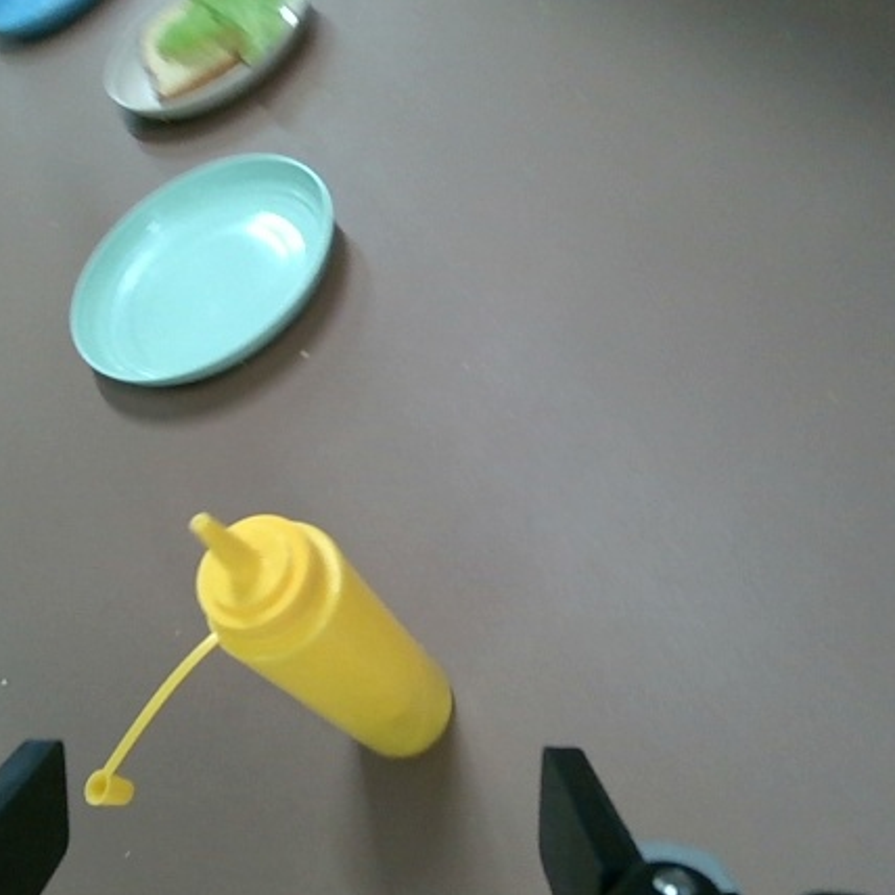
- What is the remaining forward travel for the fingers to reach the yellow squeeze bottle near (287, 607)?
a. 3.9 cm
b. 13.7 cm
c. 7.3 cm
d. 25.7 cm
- c.
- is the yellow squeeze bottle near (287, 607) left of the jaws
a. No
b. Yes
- b.
